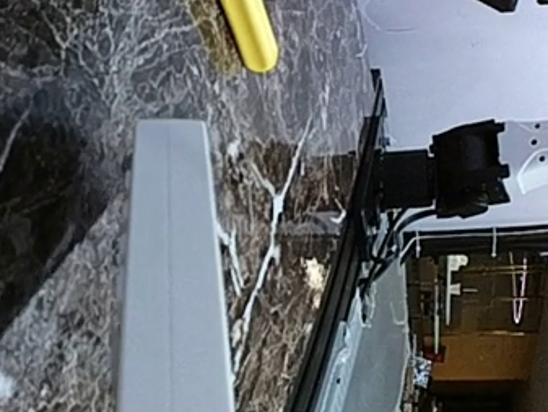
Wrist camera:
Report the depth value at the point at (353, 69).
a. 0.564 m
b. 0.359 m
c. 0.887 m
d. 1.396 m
a

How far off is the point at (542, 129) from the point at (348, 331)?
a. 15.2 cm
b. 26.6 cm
b

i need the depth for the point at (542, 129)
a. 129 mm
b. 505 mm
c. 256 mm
b

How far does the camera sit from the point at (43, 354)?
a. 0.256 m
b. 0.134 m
b

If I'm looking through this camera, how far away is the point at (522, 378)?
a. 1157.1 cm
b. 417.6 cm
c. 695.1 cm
b

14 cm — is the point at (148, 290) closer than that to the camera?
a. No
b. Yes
b

